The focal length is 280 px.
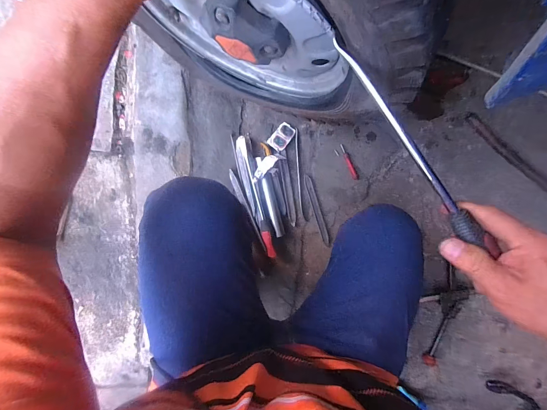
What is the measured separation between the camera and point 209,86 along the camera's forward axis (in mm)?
640

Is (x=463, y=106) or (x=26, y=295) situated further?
(x=463, y=106)

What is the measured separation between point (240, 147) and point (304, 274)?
359 millimetres

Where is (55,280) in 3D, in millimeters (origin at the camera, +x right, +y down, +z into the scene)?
(-161, 56, 206)

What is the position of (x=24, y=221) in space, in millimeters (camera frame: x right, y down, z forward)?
(-172, 11, 193)

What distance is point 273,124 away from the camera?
0.68 m

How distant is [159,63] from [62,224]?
0.44 metres

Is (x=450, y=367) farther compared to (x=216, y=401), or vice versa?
(x=450, y=367)

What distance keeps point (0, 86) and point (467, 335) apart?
982 millimetres

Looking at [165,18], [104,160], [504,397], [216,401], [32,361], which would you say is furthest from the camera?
[504,397]

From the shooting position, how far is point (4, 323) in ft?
0.55

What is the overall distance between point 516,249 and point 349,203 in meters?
0.47

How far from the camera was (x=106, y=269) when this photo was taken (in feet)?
2.23

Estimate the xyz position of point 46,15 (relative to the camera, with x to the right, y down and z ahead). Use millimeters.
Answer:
(-142, -118, 176)

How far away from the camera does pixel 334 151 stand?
68.3cm

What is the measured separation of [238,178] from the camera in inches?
26.75

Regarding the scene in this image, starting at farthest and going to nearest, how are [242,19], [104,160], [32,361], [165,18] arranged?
[104,160] > [165,18] > [242,19] > [32,361]

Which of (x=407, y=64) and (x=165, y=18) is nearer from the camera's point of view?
(x=407, y=64)

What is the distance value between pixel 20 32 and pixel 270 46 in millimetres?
272

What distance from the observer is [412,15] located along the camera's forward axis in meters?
0.22

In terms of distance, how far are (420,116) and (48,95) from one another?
711 millimetres

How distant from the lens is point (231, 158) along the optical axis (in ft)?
2.21

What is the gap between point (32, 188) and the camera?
0.20 metres
